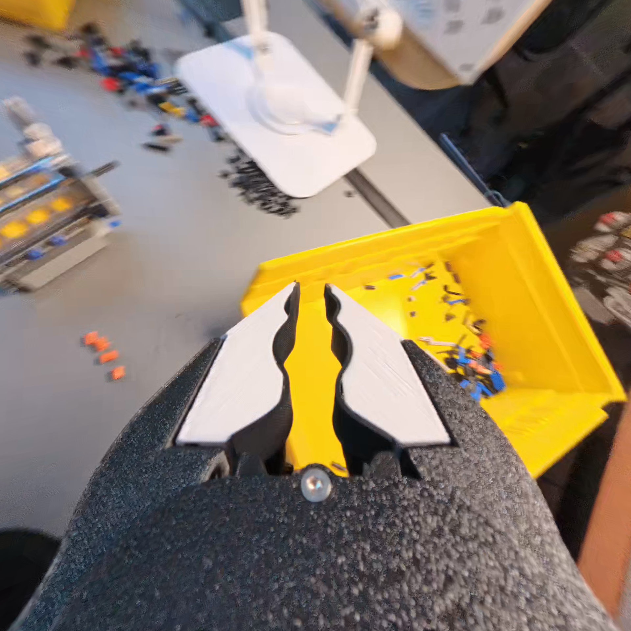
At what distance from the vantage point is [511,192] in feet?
4.965

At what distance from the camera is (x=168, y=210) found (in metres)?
0.273

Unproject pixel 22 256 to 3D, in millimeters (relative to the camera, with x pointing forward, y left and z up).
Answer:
(187, 207, 42)

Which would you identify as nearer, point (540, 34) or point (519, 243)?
point (519, 243)

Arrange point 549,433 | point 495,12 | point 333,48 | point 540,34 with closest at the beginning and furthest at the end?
point 495,12
point 549,433
point 333,48
point 540,34

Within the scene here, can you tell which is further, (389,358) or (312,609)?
(389,358)

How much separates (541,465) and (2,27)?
25.18 inches

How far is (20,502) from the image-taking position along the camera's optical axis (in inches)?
7.61

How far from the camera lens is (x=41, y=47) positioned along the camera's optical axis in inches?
10.76

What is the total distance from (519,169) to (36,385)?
2.115 m

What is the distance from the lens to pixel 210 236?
28.0 cm

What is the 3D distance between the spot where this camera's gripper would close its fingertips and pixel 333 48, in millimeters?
457

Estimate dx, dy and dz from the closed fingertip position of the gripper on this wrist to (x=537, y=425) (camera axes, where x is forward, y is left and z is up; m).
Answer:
(0.092, -0.205, -0.116)

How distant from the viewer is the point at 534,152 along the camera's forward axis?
4.723 feet

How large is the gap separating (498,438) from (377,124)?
1.469 ft

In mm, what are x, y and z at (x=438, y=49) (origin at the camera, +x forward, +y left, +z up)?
(179, -83, 180)

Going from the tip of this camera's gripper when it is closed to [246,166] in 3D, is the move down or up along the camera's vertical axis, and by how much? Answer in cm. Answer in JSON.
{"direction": "up", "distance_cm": 15.9}

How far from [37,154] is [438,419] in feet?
0.934

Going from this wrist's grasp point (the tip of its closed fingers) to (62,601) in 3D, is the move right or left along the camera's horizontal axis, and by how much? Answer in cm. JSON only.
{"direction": "left", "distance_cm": 3.9}

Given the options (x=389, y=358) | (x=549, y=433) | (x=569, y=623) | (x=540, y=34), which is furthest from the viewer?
(x=540, y=34)

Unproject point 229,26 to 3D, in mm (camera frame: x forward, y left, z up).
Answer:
(352, 115, 385)

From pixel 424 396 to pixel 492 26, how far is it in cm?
23.5

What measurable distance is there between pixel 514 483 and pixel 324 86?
0.473m

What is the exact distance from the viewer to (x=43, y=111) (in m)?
0.262

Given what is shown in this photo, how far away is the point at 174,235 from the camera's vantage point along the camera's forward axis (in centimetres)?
26.9

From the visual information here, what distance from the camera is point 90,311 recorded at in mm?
234

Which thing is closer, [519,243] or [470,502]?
[470,502]
